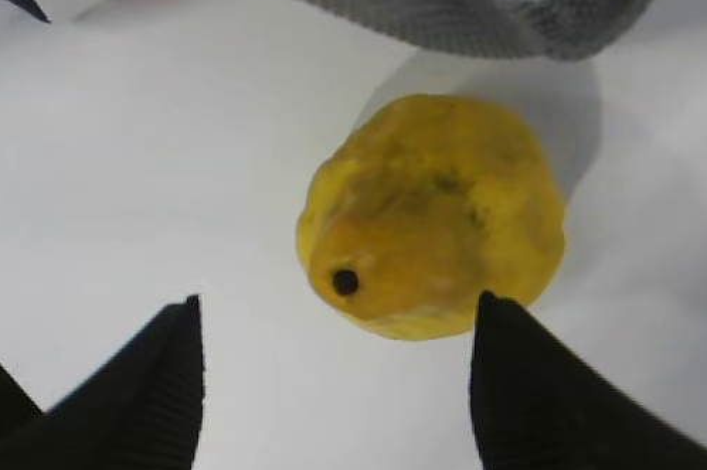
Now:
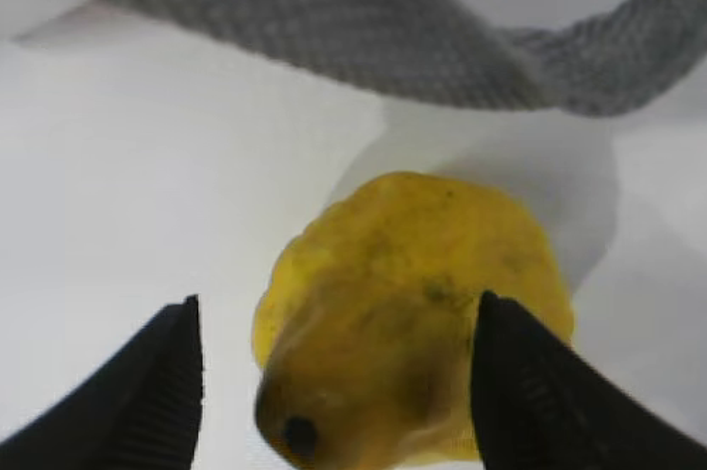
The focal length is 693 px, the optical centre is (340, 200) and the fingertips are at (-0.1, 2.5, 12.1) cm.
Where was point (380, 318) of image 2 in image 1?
[400, 200]
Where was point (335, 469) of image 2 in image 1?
[375, 305]
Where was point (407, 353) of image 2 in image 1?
[425, 223]
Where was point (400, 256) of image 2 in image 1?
[413, 156]
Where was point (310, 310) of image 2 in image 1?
[344, 201]
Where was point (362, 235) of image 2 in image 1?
[381, 144]
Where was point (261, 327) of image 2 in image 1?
[303, 233]
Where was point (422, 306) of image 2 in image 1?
[434, 190]
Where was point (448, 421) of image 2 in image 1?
[461, 279]
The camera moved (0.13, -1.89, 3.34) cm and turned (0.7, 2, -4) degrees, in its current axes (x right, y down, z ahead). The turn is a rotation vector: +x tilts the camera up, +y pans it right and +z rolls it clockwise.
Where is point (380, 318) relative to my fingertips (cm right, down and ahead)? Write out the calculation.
In image 1: (400, 200)
Lens distortion: small
Without the rotation = (400, 200) rotated by (-0.7, -2, 4) degrees = (375, 212)
Parallax in y = 212 − 318 = -106 px
Pixels from centre = 212 − 200 = 12 px
Depth = (focal length × move down − pixels from centre × move ahead) / parallax = (693 × (-1.89) − 12 × 3.34) / (-106) = (-1309.77 − 40.08) / (-106) = -1349.85 / (-106) = 12.7 cm
Right of the camera = (x − centre x) × depth / focal length = (380 − 340) × 12.7 / 693 = 0.7 cm
Down from the camera = (y − centre y) × depth / focal length = (318 − 200) × 12.7 / 693 = 2.2 cm
From the fingertips = (right, down, depth) − fingertips = (0.7, 2.2, 12.7) − (-0.1, 2.5, 12.1) = (0.8, -0.3, 0.6) cm
Would the fingertips close on that exact spot? maybe
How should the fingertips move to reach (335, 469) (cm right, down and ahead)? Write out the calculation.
In image 1: (375, 305)
Lens distortion: small
Without the rotation = (375, 305) rotated by (-0.7, -2, 4) degrees = (343, 315)
Parallax in y = 315 − 469 = -154 px
Pixels from centre = 315 − 200 = 115 px
Depth = (focal length × move down − pixels from centre × move ahead) / parallax = (693 × (-1.89) − 115 × 3.34) / (-154) = (-1309.77 − 384.1) / (-154) = -1693.87 / (-154) = 11.0 cm
Right of the camera = (x − centre x) × depth / focal length = (335 − 340) × 11.0 / 693 = -0.1 cm
Down from the camera = (y − centre y) × depth / focal length = (469 − 200) × 11.0 / 693 = 4.3 cm
From the fingertips = (right, down, depth) − fingertips = (-0.1, 4.3, 11.0) − (-0.1, 2.5, 12.1) = (0.0, 1.8, -1.1) cm
Would the fingertips close on that exact spot? maybe
